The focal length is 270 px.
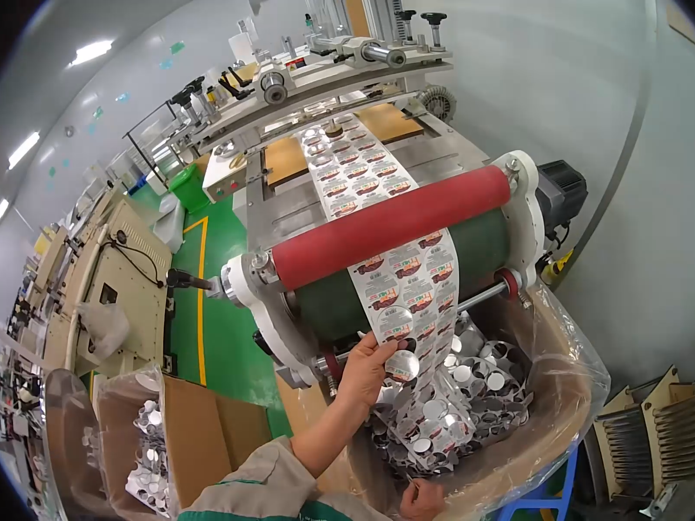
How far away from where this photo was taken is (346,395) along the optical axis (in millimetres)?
330

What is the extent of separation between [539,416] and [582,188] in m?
0.629

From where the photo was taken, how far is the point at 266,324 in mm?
379

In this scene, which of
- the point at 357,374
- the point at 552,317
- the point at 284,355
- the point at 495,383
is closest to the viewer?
the point at 357,374

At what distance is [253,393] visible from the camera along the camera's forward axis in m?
1.390

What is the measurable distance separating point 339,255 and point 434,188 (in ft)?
0.534

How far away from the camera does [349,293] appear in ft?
1.416

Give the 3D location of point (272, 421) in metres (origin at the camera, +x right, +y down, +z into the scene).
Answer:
(-0.420, 0.860, 1.213)

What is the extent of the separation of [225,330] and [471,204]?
185.1cm

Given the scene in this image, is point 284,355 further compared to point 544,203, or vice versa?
point 544,203

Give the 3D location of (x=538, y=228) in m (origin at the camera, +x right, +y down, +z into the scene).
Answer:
(0.335, -0.061, 0.382)

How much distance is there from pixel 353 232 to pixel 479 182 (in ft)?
0.659

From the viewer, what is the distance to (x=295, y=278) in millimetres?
370

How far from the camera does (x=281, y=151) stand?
25.77 inches

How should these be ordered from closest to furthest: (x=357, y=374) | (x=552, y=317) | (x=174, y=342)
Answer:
(x=357, y=374) < (x=552, y=317) < (x=174, y=342)

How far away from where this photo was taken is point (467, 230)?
40.7cm

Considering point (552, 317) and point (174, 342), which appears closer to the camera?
point (552, 317)

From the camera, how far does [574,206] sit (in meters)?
0.454

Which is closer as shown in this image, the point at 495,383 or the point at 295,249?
the point at 295,249

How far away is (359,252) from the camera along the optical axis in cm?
36.9

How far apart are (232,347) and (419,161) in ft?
5.596

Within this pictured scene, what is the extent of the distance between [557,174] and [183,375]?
2203 mm

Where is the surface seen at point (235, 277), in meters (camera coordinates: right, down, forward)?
(-0.156, 0.022, 0.350)
